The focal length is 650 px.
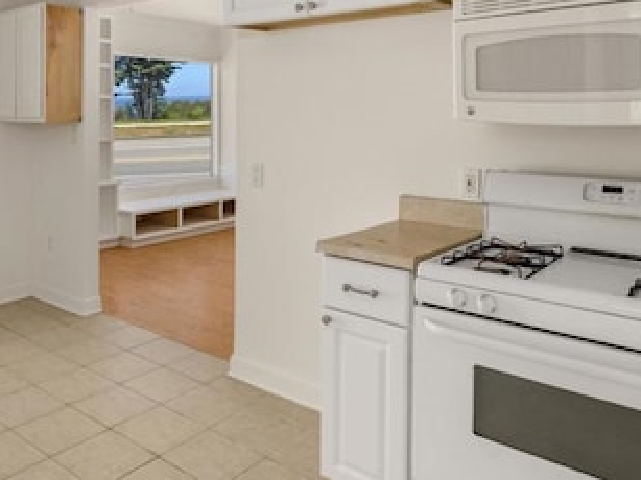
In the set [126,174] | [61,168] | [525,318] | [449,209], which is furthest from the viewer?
[126,174]

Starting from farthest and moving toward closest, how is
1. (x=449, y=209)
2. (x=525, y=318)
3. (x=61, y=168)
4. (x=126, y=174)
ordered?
(x=126, y=174)
(x=61, y=168)
(x=449, y=209)
(x=525, y=318)

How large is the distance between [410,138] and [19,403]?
2.28 meters

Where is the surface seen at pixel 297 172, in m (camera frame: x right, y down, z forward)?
(-0.13, -0.35, 3.29)

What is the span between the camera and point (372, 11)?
8.63 feet

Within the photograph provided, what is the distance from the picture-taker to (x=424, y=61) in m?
2.83

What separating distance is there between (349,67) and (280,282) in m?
1.16

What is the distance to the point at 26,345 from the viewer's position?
3860mm

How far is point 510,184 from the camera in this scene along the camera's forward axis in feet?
8.42

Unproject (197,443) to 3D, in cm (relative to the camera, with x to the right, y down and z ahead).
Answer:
(-56, 89, 290)

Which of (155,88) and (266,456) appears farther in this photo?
(155,88)

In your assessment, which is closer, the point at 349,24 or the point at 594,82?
the point at 594,82

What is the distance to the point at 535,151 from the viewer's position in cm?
260

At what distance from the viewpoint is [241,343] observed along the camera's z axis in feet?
11.8

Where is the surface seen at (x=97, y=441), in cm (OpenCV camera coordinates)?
(-100, 89, 284)

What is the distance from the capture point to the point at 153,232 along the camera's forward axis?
7.02 meters

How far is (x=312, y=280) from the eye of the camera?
3.33 metres

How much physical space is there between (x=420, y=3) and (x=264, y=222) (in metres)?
1.45

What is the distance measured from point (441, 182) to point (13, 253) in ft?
11.0

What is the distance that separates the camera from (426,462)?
2195mm

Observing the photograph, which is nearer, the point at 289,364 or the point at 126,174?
the point at 289,364

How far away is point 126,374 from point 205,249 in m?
3.27

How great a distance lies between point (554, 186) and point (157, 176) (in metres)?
5.72
